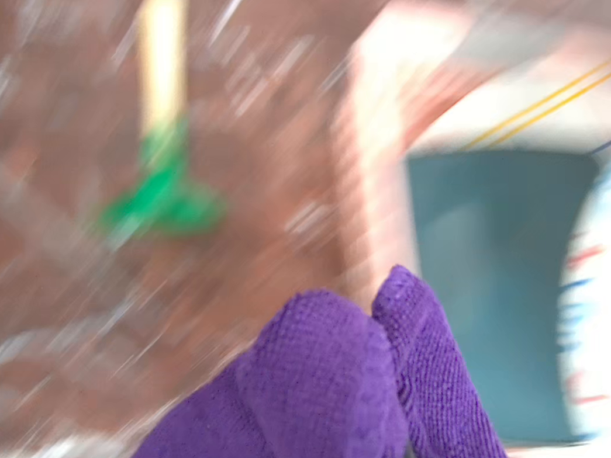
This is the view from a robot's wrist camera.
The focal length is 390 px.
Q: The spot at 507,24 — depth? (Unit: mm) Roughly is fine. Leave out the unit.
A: 390
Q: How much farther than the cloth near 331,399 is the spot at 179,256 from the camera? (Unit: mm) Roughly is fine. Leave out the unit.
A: 197
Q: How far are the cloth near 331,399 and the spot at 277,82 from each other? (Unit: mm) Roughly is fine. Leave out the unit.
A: 277
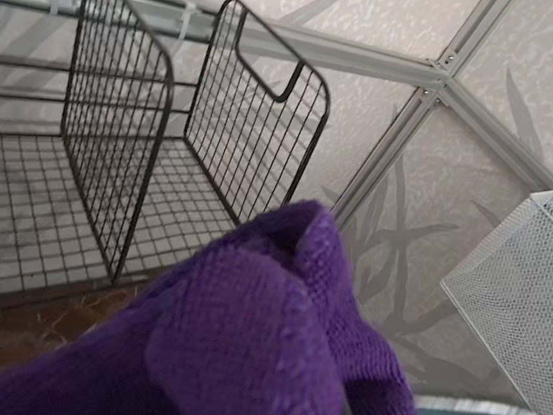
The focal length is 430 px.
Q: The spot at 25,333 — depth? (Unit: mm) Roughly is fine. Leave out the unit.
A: 535
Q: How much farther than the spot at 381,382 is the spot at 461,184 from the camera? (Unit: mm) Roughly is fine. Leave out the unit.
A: 607
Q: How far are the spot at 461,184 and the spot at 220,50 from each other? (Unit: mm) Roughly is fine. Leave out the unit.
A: 477
